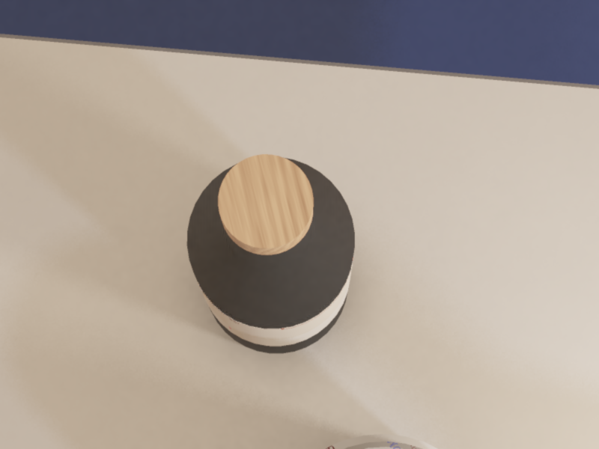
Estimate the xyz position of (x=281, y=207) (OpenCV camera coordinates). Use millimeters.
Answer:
(-6, -5, 696)

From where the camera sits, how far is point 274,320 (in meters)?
0.78

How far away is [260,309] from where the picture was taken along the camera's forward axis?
775 mm

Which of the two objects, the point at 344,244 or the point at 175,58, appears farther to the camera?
the point at 175,58

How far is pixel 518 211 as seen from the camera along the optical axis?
3.048 feet

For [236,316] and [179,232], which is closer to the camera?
[236,316]

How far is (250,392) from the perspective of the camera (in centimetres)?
91.9

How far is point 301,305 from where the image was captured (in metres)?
0.78

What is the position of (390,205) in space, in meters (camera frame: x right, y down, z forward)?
(0.038, -0.008, 0.930)

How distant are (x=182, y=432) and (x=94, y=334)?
0.180ft

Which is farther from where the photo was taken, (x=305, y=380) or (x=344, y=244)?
(x=305, y=380)

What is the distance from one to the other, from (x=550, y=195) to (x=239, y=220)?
0.27 meters

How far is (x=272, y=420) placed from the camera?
0.92 meters

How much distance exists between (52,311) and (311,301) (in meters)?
0.18

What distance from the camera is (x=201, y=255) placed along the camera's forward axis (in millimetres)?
775

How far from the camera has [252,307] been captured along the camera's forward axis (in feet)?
2.54

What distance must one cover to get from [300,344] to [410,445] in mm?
131
